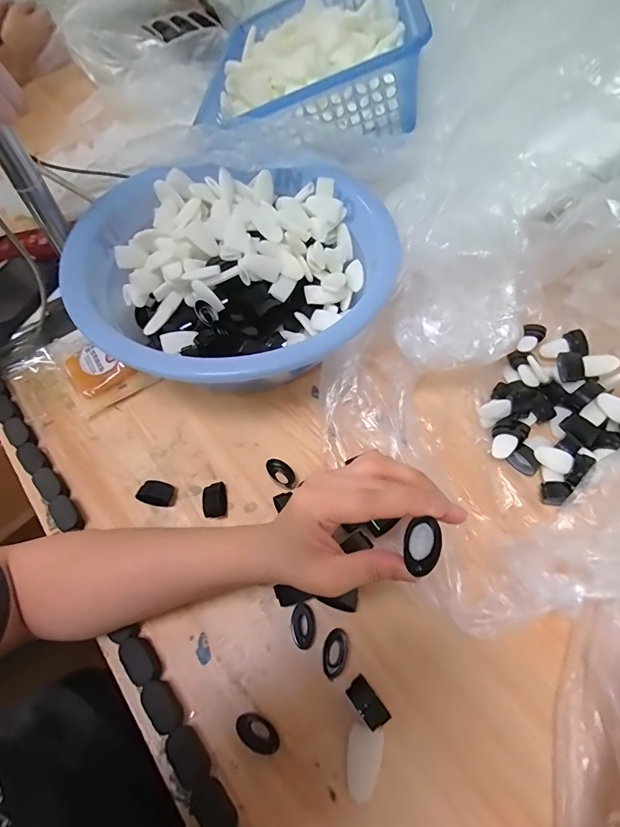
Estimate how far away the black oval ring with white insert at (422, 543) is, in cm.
23.4
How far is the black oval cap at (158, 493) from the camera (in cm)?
39.6
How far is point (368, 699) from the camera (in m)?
0.307
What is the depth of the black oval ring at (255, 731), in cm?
30.4
